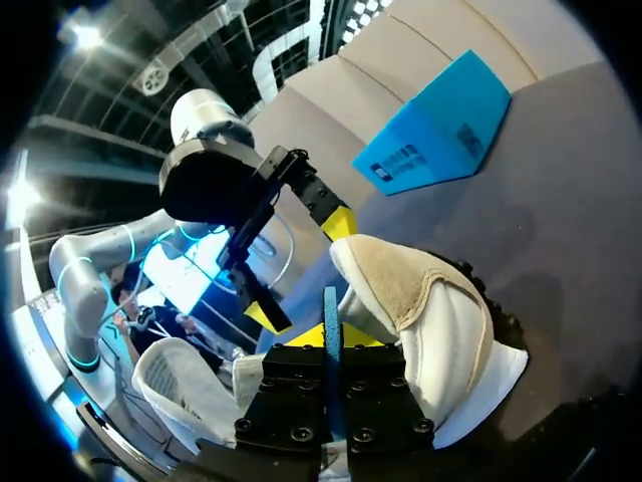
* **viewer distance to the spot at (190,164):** 11 cm
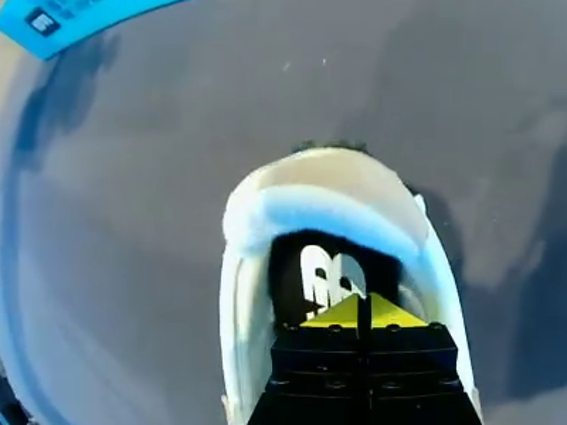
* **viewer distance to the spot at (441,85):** 16 cm
